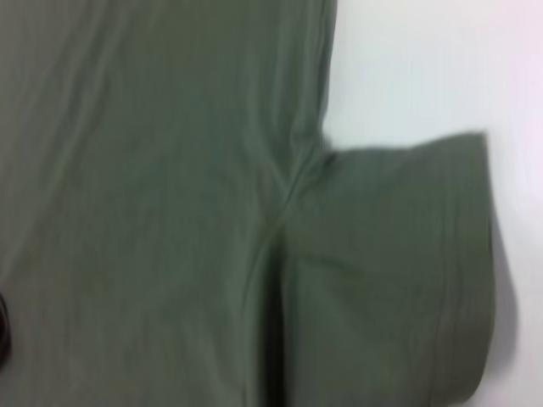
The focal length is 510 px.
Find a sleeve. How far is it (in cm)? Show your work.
Position in the image: (387, 287)
Endpoints: (284, 277), (491, 268)
Apparent size = sqrt((491 - 284)**2 + (277 - 268)**2) = 207 px
Actual size ~ 10.8 cm
Depth = focal length * actual size / apparent size = 510 * 10.8 / 207 = 26.6 cm
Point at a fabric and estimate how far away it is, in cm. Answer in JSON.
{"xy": [200, 258], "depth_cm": 32.8}
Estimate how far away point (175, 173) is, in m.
0.36
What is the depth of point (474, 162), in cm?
25.0
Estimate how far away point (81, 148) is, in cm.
43.1
